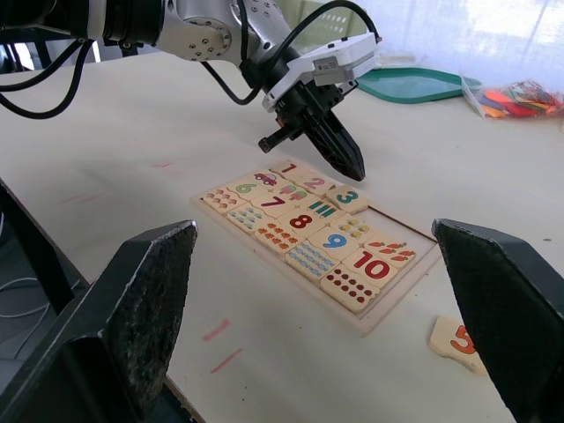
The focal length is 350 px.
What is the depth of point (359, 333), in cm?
21.7
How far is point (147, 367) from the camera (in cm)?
6.8
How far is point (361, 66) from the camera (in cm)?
28.4
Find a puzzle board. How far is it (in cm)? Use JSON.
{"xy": [310, 224], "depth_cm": 30.1}
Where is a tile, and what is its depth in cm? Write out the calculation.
Location: (363, 262)
Opposite edges: (350, 255), (391, 281)
Apparent size = √((391 - 350)² + (281 - 255)²) = 49 px
Physical size ≈ 3.5 cm
Depth = focal length × physical size / apparent size = 350 × 3.5 / 49 = 25.0 cm
